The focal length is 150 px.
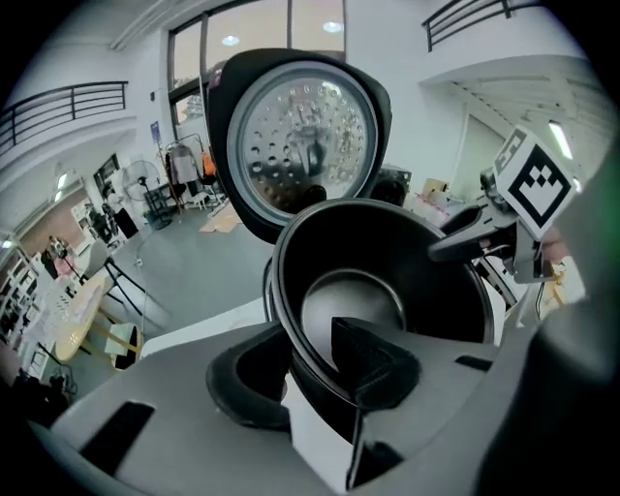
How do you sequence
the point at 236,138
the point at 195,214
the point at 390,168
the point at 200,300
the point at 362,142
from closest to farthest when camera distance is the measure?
the point at 236,138 < the point at 362,142 < the point at 200,300 < the point at 390,168 < the point at 195,214

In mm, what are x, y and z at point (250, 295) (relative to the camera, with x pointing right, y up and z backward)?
(-543, -431, -1220)

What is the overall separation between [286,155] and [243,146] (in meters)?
0.053

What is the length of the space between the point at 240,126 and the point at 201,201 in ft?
11.297

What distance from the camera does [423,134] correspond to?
1.737 m

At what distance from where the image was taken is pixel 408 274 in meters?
0.170

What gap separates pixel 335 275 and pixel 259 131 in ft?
0.632

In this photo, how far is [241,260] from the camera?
1.563 meters

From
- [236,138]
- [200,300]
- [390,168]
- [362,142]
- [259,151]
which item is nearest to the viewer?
[236,138]

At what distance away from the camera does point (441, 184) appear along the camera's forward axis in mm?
2220

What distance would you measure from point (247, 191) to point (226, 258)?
67.22 inches

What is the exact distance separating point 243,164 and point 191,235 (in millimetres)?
2554

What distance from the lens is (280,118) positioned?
0.424 feet

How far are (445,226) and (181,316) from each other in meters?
1.712

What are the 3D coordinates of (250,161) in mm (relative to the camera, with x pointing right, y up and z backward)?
(-69, 99, -145)

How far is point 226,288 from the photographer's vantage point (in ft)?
4.155

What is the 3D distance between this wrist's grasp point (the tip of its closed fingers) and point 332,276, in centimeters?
7.8

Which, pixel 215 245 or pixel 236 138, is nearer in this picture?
pixel 236 138

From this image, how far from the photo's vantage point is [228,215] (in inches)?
91.82

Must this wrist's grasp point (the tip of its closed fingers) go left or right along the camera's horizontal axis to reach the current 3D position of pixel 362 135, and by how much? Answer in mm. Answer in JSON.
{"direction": "right", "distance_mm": 72}

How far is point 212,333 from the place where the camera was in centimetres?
29.5

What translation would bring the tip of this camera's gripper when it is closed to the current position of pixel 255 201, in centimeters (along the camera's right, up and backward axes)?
(-7.9, 11.3, -6.4)

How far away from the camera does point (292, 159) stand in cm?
16.9

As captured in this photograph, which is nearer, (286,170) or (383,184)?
(286,170)

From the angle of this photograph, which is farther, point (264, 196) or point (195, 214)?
point (195, 214)

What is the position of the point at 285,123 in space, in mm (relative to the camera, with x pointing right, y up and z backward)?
(-29, 142, -135)

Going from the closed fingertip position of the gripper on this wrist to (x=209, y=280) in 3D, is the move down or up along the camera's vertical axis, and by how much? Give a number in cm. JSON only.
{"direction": "down", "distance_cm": 28.5}
